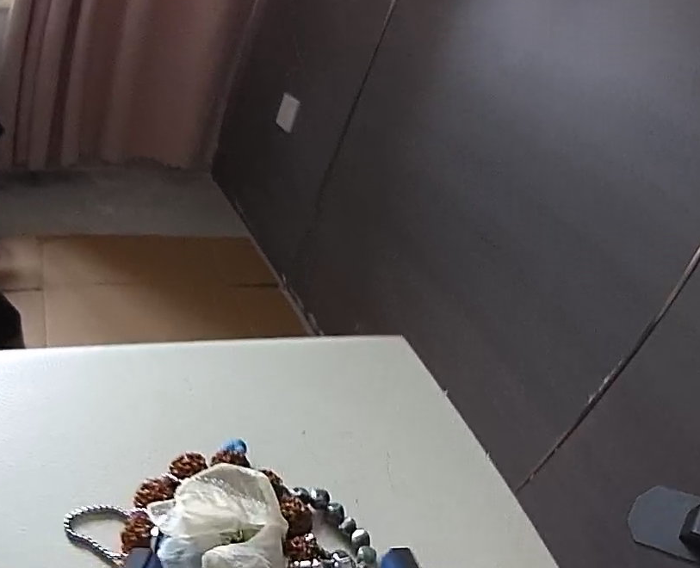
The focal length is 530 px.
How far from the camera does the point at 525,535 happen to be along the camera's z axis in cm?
26.2

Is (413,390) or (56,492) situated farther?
(413,390)

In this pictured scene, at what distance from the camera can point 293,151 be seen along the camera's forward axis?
1246 millimetres

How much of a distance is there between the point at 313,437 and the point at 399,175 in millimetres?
720

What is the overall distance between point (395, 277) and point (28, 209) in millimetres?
950

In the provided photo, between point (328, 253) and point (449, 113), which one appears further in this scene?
point (328, 253)

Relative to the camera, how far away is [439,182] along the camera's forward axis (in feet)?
2.771

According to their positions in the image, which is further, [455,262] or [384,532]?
[455,262]

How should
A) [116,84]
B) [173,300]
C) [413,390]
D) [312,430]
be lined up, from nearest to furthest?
[312,430]
[413,390]
[173,300]
[116,84]

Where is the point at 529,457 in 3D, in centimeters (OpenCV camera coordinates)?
(24.7, 21.8, 65.7)

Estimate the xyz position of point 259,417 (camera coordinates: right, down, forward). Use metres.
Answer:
(-0.047, 0.070, 0.270)

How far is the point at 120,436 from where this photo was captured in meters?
0.225

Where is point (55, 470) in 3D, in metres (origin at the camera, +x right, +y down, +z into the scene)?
(-0.129, 0.077, 0.195)

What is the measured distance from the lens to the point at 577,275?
2.060 ft

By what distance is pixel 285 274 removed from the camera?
1.249 metres

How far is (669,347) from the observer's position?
0.516 m

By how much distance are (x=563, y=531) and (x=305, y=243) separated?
804 millimetres

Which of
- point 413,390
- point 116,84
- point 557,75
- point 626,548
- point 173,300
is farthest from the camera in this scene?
point 116,84

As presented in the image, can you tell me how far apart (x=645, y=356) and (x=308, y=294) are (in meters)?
0.758

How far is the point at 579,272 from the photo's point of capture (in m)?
0.627

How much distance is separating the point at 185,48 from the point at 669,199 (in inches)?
50.01

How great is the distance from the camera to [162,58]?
4.395 ft

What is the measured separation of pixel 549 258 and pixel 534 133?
0.177 metres
